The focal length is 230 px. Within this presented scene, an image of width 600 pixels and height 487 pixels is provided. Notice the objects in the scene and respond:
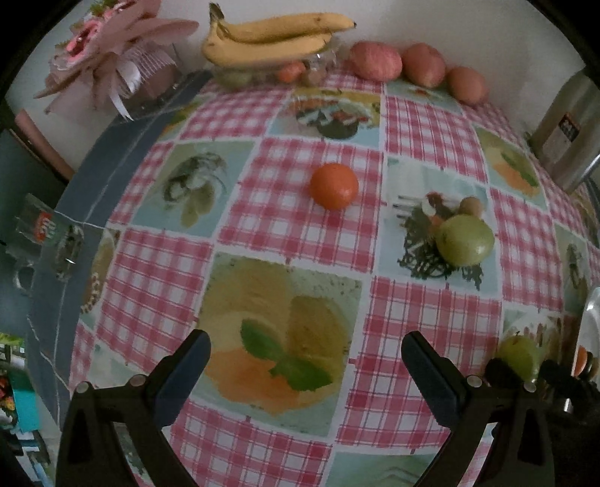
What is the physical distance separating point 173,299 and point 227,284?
2.00 inches

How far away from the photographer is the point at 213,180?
19.8 cm

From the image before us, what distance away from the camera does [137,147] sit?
0.792ft

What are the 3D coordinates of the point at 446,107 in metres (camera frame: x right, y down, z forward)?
(0.199, -0.219, 0.220)

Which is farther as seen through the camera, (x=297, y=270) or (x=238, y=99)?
(x=238, y=99)

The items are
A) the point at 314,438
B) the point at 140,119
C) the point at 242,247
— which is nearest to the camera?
the point at 314,438

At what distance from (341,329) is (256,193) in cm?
12.9

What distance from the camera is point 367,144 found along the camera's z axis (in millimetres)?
198

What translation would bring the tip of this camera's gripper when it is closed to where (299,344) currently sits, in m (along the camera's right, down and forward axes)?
(-0.003, 0.019, 0.016)

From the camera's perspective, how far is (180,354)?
77mm

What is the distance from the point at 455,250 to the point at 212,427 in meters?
0.213

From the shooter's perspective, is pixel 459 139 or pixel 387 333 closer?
pixel 387 333

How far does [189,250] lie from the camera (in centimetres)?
17.6

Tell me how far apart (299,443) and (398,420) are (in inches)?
2.71

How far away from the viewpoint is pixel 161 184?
0.206 metres

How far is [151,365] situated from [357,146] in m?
0.269

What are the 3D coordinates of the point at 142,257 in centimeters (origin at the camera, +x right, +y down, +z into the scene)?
(-15.1, -0.5, 17.8)

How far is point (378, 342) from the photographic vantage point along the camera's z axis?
5.62 inches

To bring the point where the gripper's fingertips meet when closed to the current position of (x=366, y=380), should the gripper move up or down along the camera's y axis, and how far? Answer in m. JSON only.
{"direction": "down", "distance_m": 0.043}

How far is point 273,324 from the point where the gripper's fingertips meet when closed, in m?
0.030

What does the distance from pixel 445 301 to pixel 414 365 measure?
0.083 metres

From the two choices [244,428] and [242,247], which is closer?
[244,428]

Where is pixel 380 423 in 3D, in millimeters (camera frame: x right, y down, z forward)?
(52, 109, 123)

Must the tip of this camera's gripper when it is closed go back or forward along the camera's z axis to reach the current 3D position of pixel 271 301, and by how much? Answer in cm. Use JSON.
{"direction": "forward", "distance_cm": 2.7}

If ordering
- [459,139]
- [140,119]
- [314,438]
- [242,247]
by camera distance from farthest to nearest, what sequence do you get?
1. [140,119]
2. [459,139]
3. [242,247]
4. [314,438]

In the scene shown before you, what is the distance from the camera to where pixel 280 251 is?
16.9 cm

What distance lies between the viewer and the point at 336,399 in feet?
0.432
